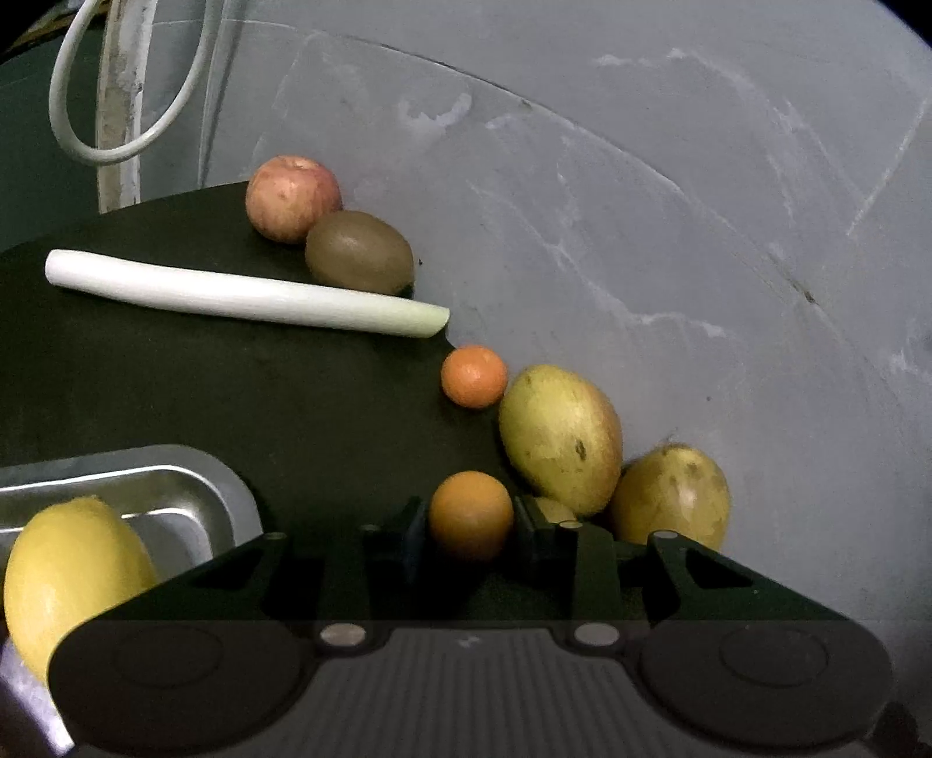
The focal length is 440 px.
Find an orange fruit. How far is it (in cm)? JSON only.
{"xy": [470, 513], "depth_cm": 14.6}
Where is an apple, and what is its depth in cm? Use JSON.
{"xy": [292, 199], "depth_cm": 22.7}
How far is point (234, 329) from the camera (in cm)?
19.9
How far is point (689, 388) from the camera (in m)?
0.174
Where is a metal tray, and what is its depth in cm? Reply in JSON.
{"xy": [175, 484], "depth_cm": 13.1}
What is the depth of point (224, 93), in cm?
33.3
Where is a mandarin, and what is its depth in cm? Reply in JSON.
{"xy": [473, 375], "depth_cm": 20.6}
